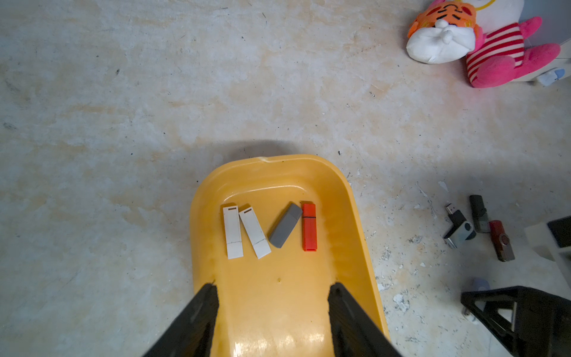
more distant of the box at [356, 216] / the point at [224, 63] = point at [224, 63]
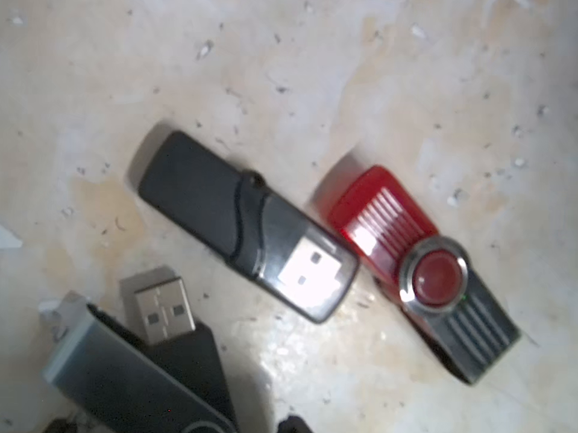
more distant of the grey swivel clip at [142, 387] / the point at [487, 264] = point at [487, 264]
